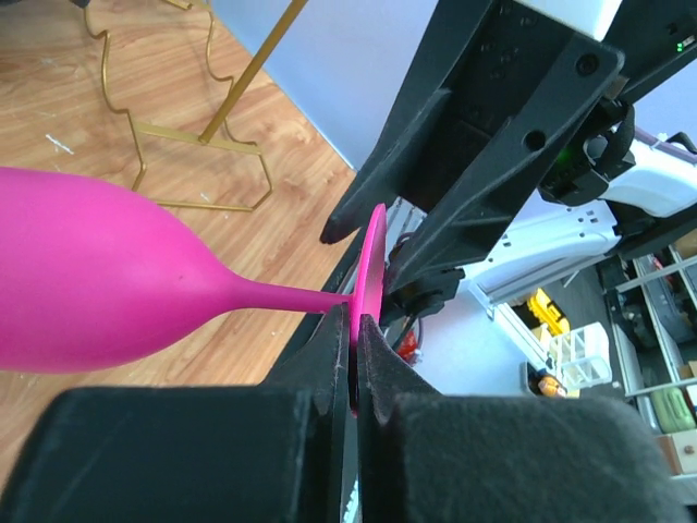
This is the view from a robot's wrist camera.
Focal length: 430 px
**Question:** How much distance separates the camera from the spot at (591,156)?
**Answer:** 28.8 cm.

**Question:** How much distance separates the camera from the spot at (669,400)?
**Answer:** 385.5 cm.

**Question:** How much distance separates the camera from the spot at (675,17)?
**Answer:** 20.3 cm.

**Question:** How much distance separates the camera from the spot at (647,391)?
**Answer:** 397.5 cm.

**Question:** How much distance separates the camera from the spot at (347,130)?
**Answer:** 78.7 cm.

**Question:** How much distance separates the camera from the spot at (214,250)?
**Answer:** 46.0 cm.

